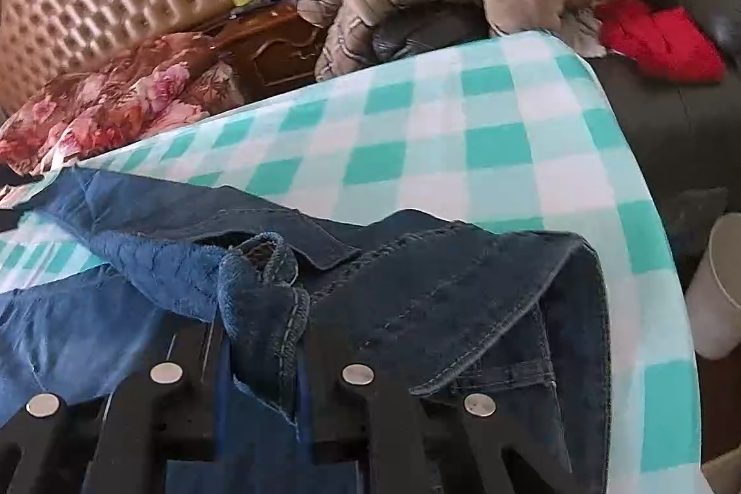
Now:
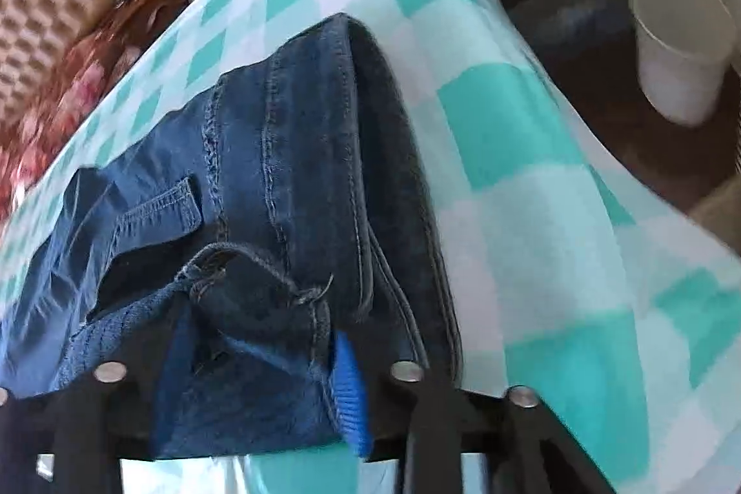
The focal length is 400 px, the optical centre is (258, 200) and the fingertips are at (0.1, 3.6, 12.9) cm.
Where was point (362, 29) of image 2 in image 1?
[593, 263]
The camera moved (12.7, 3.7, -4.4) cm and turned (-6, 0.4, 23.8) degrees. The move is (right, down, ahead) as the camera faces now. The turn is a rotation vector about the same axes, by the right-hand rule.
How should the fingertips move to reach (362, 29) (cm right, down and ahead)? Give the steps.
Same point in image 1: (593, 263)
Lens distortion: too large to triangulate
Estimated depth ~ 19.5 cm
Right of the camera ~ 5.6 cm
Down from the camera ~ -9.1 cm
Offset = (right, down, depth) - fingertips = (5.6, -9.1, 19.5) - (0.1, 3.6, 12.9) = (5.5, -12.7, 6.6) cm
Between the fingers? no
